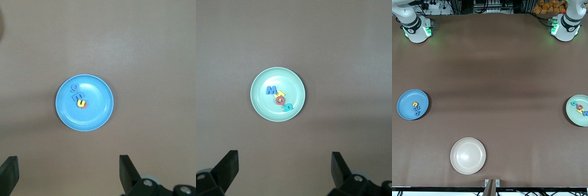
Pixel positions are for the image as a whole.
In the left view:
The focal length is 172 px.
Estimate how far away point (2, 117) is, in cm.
61.4
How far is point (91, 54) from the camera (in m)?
0.587
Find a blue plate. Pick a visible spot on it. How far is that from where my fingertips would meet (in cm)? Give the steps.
Where the fingertips would meet: at (69, 158), depth ≈ 16.4 cm
Blue plate: at (91, 118), depth ≈ 61.2 cm
Forward = object depth - fingertip depth = 61.2 - 16.4 = 44.8 cm
Right of the fingertips ≈ 5.1 cm
Down from the fingertips ≈ 2.1 cm
Total distance = √(forward² + right² + down²) = √(44.8² + 5.1² + 2.1²) = 45.1 cm
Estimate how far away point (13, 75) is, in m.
0.594
